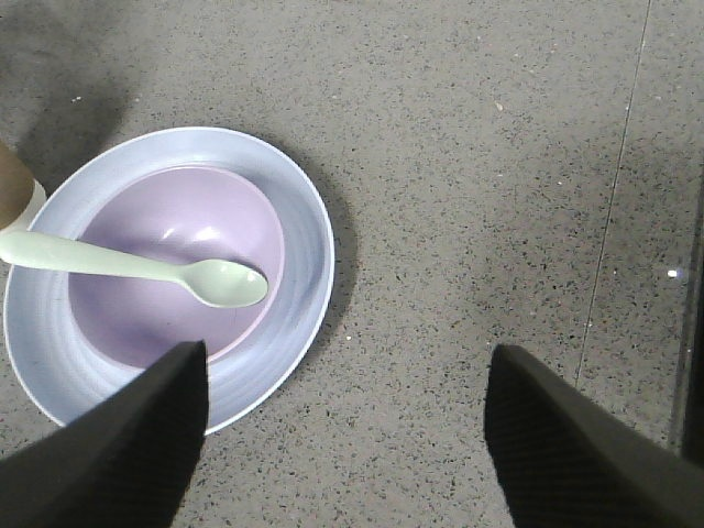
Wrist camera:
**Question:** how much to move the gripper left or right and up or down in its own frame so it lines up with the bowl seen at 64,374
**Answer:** left by 18.5 cm, then down by 13.3 cm

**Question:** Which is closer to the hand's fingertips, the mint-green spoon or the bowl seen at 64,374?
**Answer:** mint-green spoon

